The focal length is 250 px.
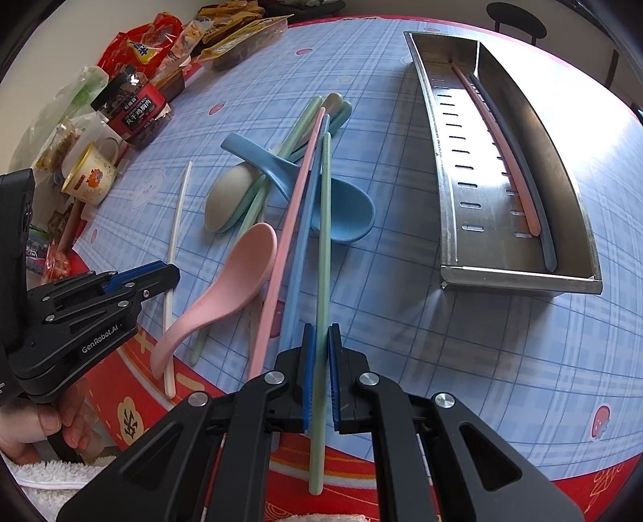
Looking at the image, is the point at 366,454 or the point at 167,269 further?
the point at 167,269

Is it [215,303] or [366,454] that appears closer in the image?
[366,454]

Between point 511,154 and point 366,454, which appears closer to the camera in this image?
point 366,454

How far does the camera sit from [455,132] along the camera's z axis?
0.503 ft

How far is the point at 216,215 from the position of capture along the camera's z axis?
167 millimetres

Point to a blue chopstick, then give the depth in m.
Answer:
[304, 240], 0.136 m

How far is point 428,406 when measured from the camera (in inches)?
2.56

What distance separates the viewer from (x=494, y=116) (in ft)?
0.48

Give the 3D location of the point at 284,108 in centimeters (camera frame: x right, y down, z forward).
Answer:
(-3.7, -16.4, 21.6)

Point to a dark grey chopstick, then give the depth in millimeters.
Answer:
[518, 160], 127 millimeters

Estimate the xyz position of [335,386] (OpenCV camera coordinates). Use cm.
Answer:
(0.5, 4.1, 7.8)

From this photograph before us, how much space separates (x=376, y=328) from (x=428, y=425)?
0.07 meters

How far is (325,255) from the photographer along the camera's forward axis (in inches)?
5.10

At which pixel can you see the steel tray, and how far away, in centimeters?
(518, 276), 7.8 centimeters

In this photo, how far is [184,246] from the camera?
0.617ft

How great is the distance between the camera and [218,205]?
16.5 cm

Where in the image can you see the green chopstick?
(323, 249)

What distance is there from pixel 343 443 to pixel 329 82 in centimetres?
31.6

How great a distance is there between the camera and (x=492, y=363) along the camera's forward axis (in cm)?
10.2

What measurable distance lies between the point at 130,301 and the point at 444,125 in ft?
0.83

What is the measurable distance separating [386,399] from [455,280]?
0.172 ft

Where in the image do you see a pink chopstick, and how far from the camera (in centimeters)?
[289, 224], 13.5 centimeters
